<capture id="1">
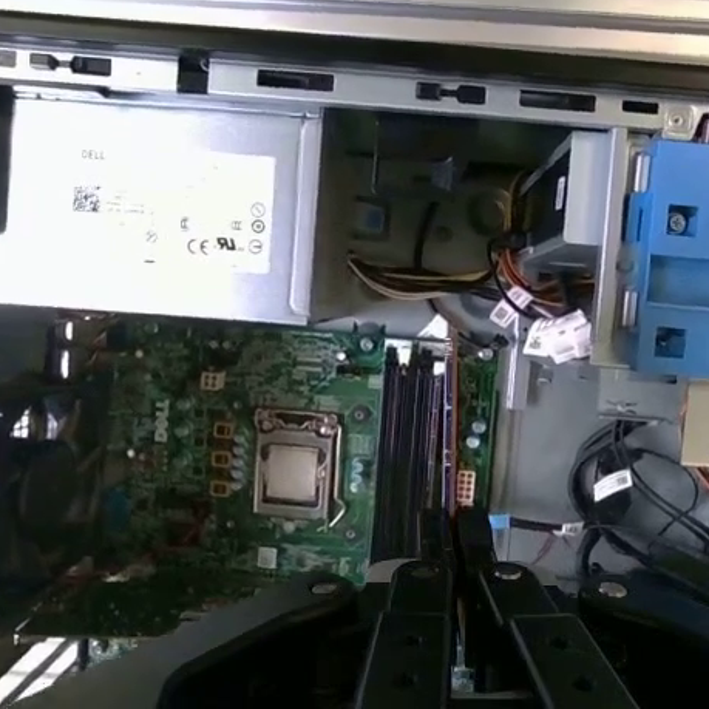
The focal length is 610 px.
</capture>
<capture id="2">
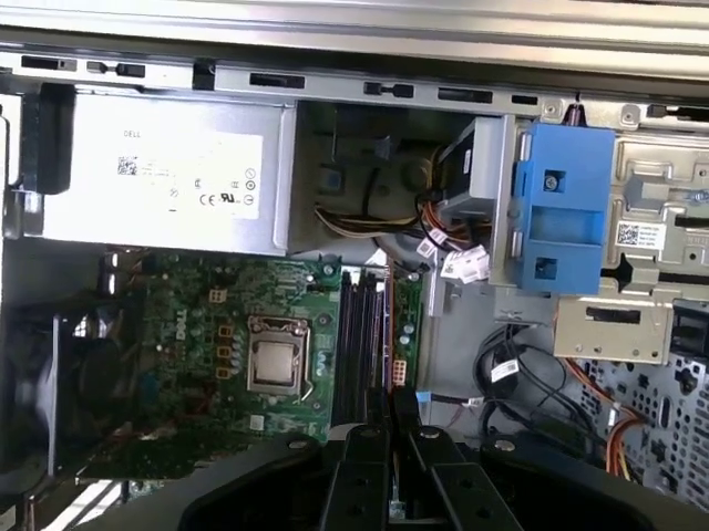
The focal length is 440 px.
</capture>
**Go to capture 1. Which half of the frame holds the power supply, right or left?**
left

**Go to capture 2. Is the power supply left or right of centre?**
left

